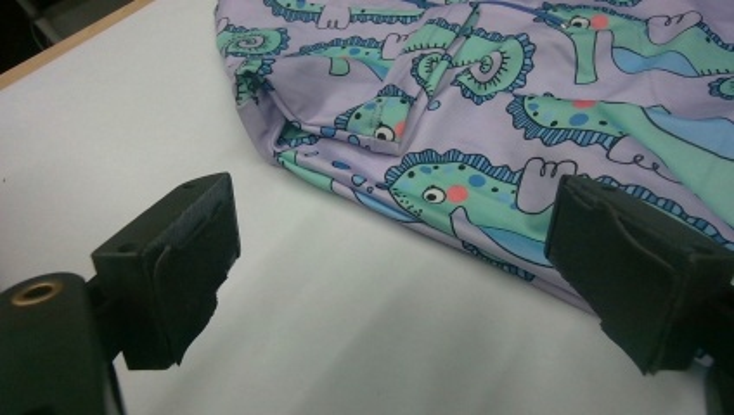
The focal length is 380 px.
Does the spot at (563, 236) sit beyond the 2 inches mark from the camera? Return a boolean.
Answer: true
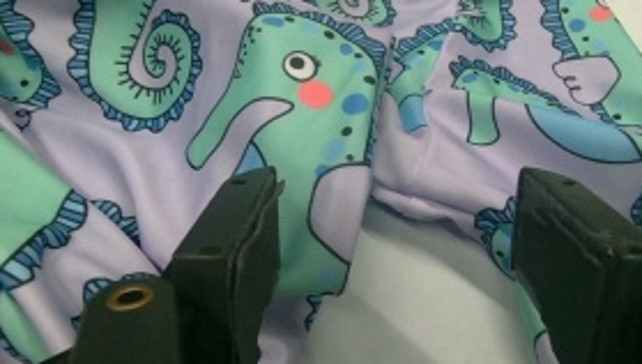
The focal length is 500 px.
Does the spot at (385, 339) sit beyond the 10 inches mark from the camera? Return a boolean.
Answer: false
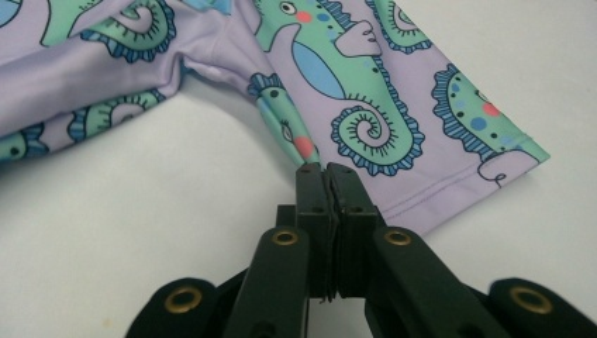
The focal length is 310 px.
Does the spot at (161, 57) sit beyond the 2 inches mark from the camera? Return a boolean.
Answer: true
